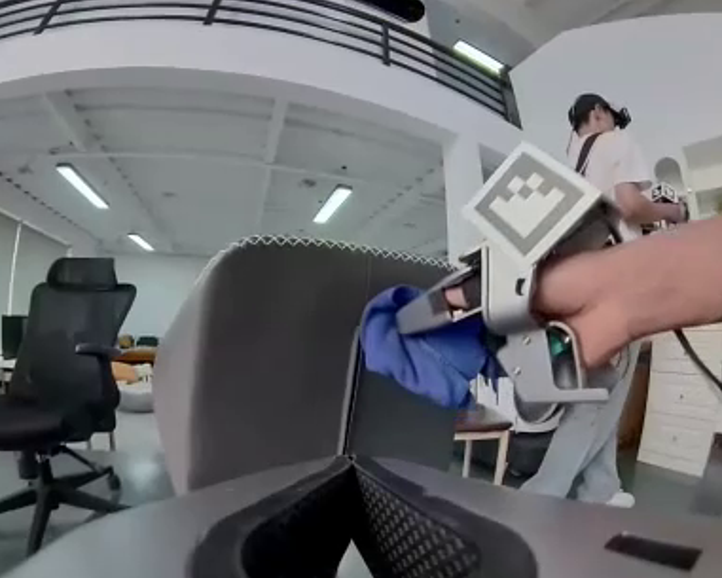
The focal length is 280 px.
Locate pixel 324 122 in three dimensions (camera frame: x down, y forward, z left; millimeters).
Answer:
(-1620, 2567, 335)

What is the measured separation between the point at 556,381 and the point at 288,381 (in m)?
0.23

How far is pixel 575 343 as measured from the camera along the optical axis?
15.9 centimetres

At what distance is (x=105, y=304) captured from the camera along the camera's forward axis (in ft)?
3.30

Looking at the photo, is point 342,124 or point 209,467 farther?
point 342,124

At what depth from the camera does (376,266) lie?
291 mm

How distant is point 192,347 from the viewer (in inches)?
9.11

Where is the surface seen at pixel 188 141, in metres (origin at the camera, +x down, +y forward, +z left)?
(-1.560, 2.521, 1.753)

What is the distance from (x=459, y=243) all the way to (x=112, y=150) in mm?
3615

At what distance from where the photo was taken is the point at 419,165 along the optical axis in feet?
11.25

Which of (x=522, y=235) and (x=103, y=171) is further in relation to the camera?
(x=103, y=171)

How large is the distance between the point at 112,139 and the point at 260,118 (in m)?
1.59

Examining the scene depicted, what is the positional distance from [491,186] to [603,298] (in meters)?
0.10

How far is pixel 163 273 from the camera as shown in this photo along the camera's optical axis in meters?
4.79

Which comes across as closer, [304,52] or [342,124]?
[304,52]

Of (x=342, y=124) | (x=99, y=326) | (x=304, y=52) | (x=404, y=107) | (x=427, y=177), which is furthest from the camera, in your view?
(x=427, y=177)

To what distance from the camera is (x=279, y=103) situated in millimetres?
2210

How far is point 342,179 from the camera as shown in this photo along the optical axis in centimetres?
367.9

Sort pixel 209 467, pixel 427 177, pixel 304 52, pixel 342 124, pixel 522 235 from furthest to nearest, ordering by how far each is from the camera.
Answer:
1. pixel 427 177
2. pixel 342 124
3. pixel 304 52
4. pixel 209 467
5. pixel 522 235

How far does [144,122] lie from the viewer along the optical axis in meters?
2.09

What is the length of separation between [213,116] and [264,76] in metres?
0.92

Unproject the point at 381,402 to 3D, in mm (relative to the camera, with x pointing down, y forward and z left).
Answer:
(132, 316, -25)

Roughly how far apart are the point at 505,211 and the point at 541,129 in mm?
3093
